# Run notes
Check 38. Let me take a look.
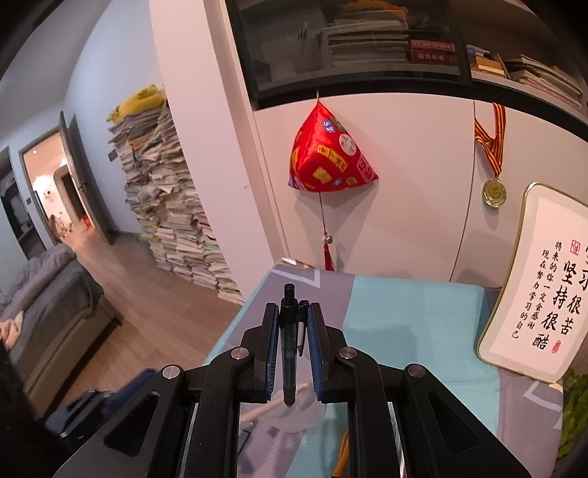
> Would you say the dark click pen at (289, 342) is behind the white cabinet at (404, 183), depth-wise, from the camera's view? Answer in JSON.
{"answer": false}
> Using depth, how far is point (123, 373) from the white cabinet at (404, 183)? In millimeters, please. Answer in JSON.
{"answer_mm": 1455}
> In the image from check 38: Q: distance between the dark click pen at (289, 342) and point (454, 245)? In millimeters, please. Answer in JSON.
{"answer_mm": 557}
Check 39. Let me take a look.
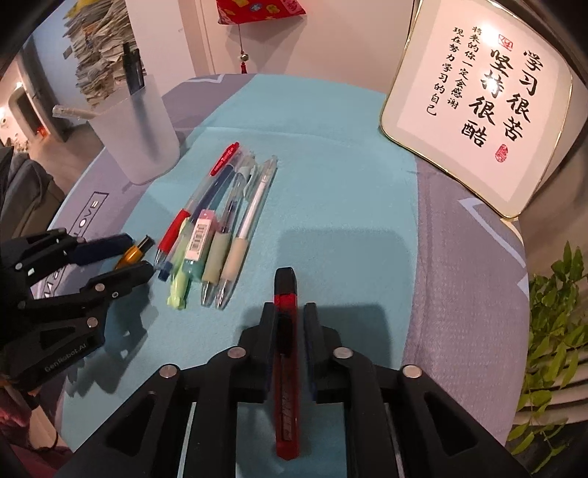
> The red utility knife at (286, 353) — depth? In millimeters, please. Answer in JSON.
{"answer_mm": 120}
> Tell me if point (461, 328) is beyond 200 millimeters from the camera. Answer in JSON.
{"answer": false}
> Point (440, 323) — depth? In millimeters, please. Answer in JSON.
{"answer_mm": 130}
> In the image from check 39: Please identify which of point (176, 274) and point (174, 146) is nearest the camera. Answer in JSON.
{"answer": "point (176, 274)"}
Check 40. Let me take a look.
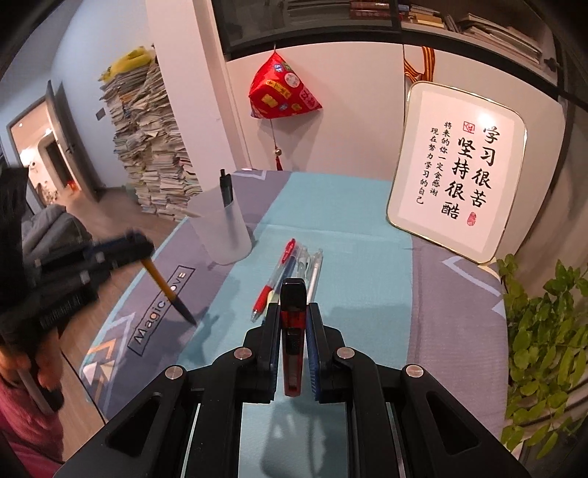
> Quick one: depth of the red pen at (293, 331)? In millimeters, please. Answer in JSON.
{"answer_mm": 113}
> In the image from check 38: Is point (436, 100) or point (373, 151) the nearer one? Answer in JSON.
{"answer": "point (436, 100)"}
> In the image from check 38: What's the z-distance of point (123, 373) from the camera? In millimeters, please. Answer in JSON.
{"answer_mm": 819}
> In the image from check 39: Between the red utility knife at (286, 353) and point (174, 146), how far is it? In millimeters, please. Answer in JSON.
{"answer_mm": 220}
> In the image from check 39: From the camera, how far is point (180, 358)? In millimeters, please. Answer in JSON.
{"answer_mm": 124}
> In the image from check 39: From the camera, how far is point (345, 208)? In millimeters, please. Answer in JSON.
{"answer_mm": 172}
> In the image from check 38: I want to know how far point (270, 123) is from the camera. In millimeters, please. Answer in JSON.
{"answer_mm": 504}
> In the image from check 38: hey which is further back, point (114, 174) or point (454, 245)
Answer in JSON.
{"answer": "point (114, 174)"}
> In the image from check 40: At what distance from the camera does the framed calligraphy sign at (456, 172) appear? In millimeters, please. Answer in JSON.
{"answer_mm": 248}
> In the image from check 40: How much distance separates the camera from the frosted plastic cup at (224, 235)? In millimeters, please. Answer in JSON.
{"answer_mm": 300}
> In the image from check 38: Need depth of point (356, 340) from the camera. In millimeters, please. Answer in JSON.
{"answer_mm": 299}
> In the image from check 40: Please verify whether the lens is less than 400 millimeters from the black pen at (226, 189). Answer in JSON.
{"answer": true}
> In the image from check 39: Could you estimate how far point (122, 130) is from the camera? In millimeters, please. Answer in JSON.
{"answer_mm": 135}
